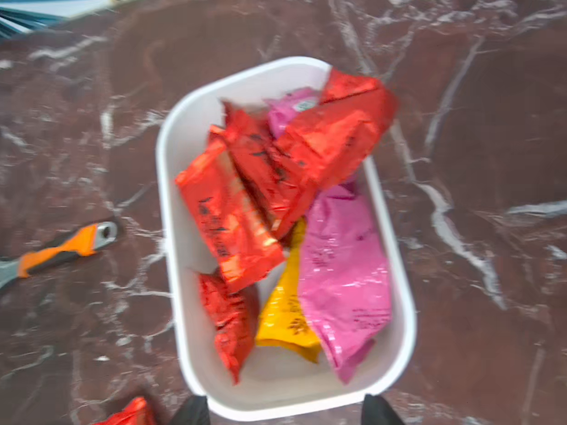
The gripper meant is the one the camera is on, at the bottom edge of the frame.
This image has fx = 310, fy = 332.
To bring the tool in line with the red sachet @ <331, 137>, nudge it right.
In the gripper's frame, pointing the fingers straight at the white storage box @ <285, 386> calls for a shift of 0.001 meters to the right and 0.118 meters down.
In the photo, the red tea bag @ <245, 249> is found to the left of the gripper.
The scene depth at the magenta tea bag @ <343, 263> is 0.205 meters.
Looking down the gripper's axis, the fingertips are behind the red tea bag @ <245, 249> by 0.144 meters.
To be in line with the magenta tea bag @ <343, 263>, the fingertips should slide 0.039 meters to the right.
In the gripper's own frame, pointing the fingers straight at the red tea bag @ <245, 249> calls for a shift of 0.030 meters to the left and 0.026 meters down.
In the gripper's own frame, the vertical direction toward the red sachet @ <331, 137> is up.
